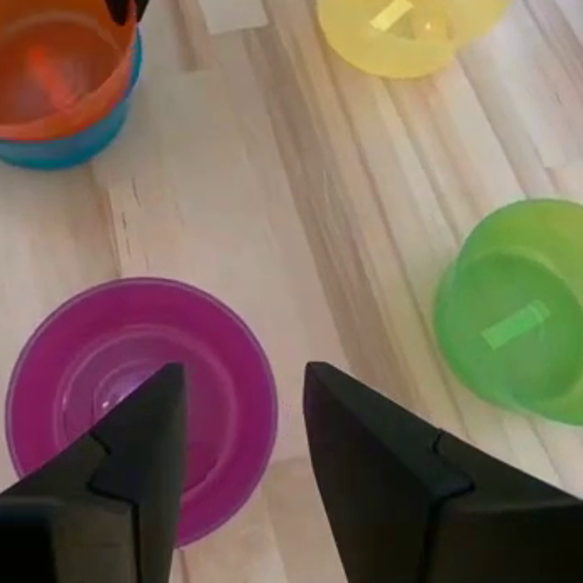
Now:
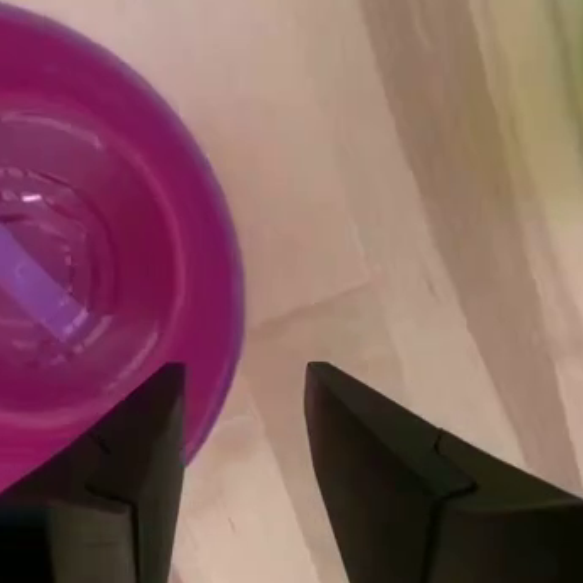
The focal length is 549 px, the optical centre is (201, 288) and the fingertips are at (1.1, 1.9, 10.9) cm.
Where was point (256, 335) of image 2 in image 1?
[273, 469]
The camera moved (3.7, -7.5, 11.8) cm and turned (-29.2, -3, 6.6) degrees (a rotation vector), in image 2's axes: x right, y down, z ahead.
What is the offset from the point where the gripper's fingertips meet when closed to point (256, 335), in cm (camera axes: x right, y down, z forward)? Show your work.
Same point in image 1: (273, 469)
Lens distortion: small
Corrected for the turn = (273, 469) rotated by (29.2, 3, -6.6) degrees = (304, 172)
Parallax in y = 172 - 335 = -163 px
Pixels from centre = 172 - 288 = -116 px
Depth = (focal length * move down - pixels from centre * move ahead) / parallax = (549 * (-7.5) - (-116) * 11.8) / (-163) = (-4117.5 - (-1368.8)) / (-163) = -2748.7 / (-163) = 16.9 cm
Right of the camera = (x - centre x) * depth / focal length = (256 - 201) * 16.9 / 549 = 1.7 cm
Down from the camera = (y - centre y) * depth / focal length = (335 - 288) * 16.9 / 549 = 1.4 cm
From the fingertips = (right, down, depth) - fingertips = (1.7, 1.4, 16.9) - (1.1, 1.9, 10.9) = (0.6, -0.5, 6.0) cm
Between the fingers? no
